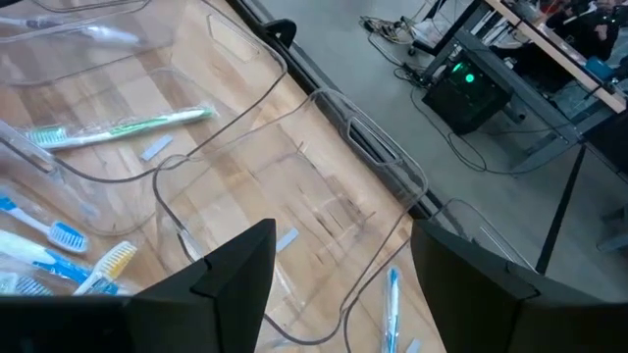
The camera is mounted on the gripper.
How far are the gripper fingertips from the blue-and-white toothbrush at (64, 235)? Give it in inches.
10.1 inches
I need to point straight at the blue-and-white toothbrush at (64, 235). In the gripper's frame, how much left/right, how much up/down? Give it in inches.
left by 8.3 inches and down by 3.0 inches
